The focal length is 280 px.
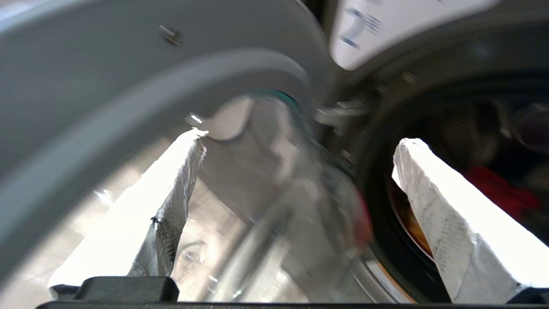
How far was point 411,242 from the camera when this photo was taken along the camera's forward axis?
535 millimetres

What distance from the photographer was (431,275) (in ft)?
1.63

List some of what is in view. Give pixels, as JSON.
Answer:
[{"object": "red cloth", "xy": [498, 189]}]
